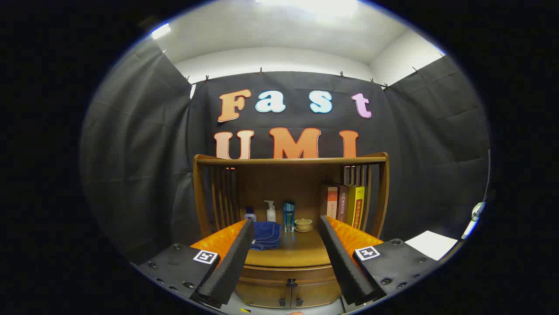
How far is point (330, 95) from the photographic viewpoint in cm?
112.0

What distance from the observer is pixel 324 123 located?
105.5cm

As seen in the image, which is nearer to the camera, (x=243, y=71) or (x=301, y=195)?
(x=301, y=195)

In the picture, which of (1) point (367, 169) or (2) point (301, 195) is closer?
(1) point (367, 169)

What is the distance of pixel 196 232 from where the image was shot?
2.842 ft

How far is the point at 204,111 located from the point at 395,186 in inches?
75.05

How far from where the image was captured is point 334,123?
41.81 inches

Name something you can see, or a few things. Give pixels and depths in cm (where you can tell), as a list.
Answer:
- white ceiling (279, 39)
- countertop (301, 250): 47.1 cm

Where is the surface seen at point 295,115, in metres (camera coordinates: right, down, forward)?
(0.093, -0.426, 1.060)

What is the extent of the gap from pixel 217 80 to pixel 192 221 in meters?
1.544

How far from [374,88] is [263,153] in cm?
153.0

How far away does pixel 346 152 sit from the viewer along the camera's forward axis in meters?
1.022

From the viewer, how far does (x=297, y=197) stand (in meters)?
0.721

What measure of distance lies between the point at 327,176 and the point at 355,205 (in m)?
0.277

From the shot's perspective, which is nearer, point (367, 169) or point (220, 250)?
point (220, 250)

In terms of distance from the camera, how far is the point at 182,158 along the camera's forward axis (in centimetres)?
93.1

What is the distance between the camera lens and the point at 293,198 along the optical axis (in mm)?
721

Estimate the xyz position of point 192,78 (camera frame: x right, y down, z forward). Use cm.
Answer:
(-107.9, -116.1, 113.2)
